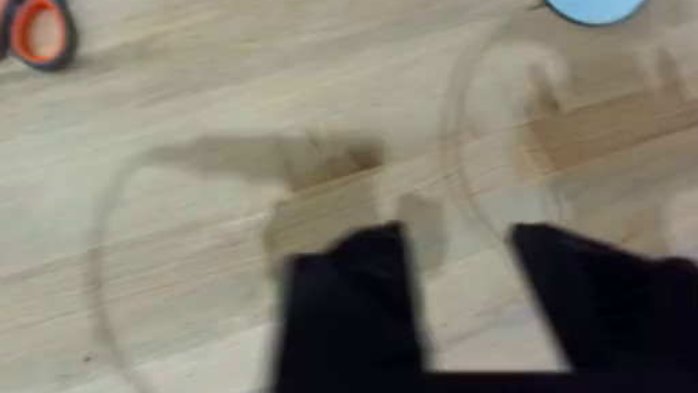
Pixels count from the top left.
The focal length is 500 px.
the surface at (143,37) distance to camera	36.7 centimetres
the surface at (592,44) depth value	42.8 centimetres
the surface at (592,44) ↔ the surface at (29,201) distance	46.4 centimetres
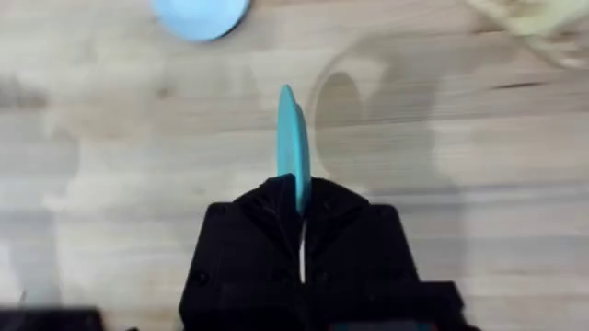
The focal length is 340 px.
the blurred rack located at (537,23) distance to camera	28.8 centimetres
the surface at (209,109) depth value	41.2 centimetres
the surface at (17,81) ↔ the blurred rack located at (537,23) distance	58.7 centimetres
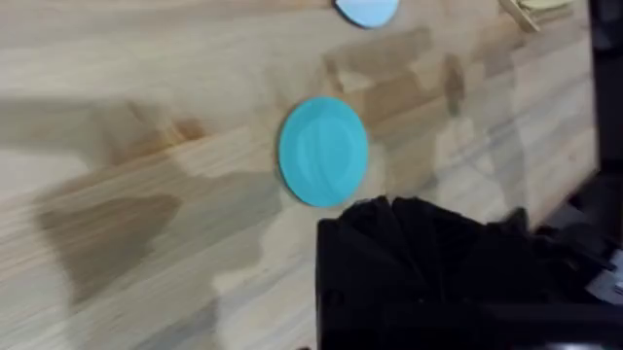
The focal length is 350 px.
the surface at (153,111) distance to camera	27.9 centimetres
the teal plate located at (323,151) depth value	37.2 centimetres
the teal plate located at (323,151) ↔ the surface at (296,197) distance	5.7 centimetres
